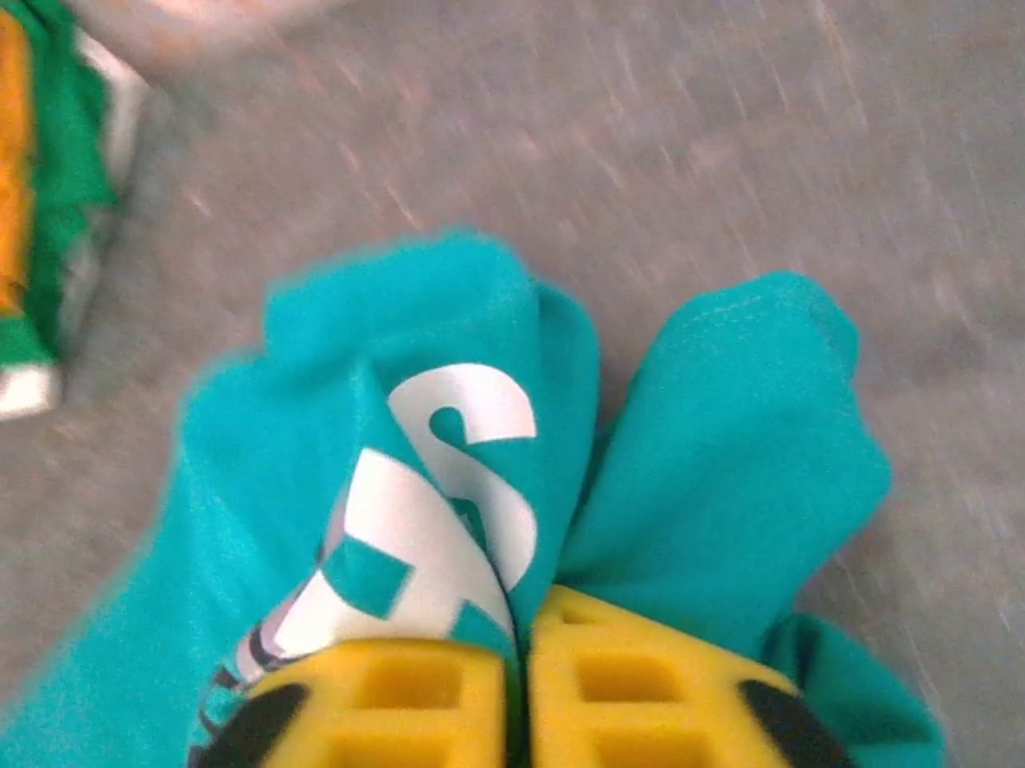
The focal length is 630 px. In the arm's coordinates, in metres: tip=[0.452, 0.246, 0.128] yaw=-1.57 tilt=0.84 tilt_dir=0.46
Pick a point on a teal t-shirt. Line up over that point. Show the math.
Teal t-shirt: pixel (393, 472)
Where the gripper would land: (521, 614)
Gap right in the picture ≈ -0.004 m
Gap up in the picture ≈ 0.019 m
Picture right, in the arm's axes = (cos(yaw), sin(yaw)) = (cos(-1.57), sin(-1.57)) = (0.001, -1.000)
Picture up, in the arm's axes = (-sin(yaw), cos(yaw)) = (1.000, 0.001)
Move = gap right × picture right + gap up × picture up = -0.004 × (0.001, -1.000) + 0.019 × (1.000, 0.001) = (0.019, 0.004) m
Target = tip + move = (0.452, 0.246) + (0.019, 0.004) = (0.471, 0.250) m
Distance to move = √(0.019² + 0.004²) = 0.019 m
Lined up before the move (within 0.02 m)? 0.019 < 0.02, so yes
